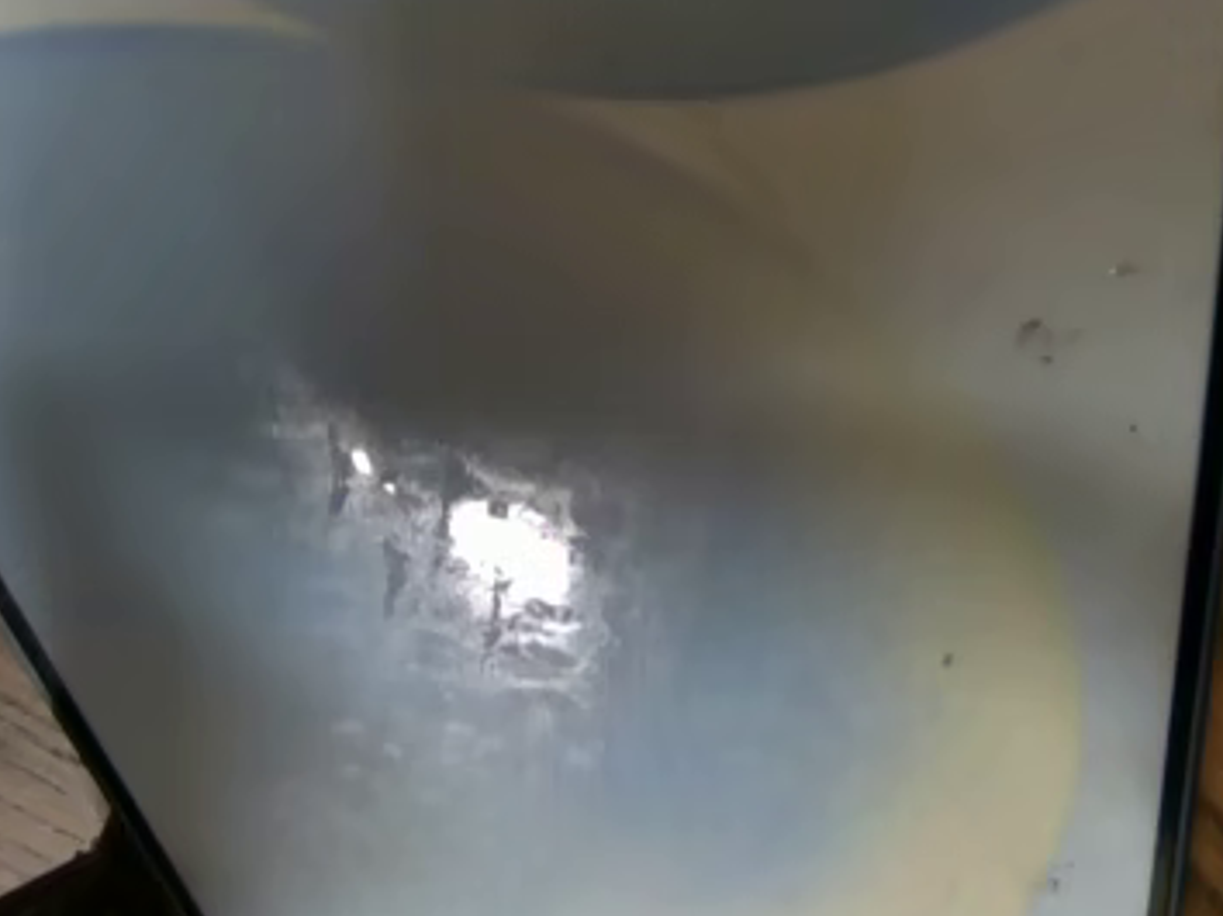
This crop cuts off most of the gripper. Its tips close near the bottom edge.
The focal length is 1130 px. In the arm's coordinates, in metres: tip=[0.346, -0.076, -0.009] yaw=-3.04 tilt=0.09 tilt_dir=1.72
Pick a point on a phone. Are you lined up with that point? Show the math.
Phone: at (526, 298)
Spot straight below the gripper: (707, 895)
Error right in the picture ≈ -0.012 m
Error up in the picture ≈ 0.053 m
Picture right, in the arm's axes = (cos(yaw), sin(yaw)) = (cos(-3.04), sin(-3.04)) = (-0.995, -0.101)
Picture up, in the arm's axes = (-sin(yaw), cos(yaw)) = (0.101, -0.995)
Move = error right · picture right + error up · picture up = -0.012 · (-0.995, -0.101) + 0.053 · (0.101, -0.995) = (0.017, -0.052) m
Target = tip + move = (0.346, -0.076) + (0.017, -0.052) = (0.363, -0.128) m
Distance to move = √(0.017² + (-0.052)²) = 0.055 m
Lined up (within 0.02 m)? 0.055 ≥ 0.02, so no
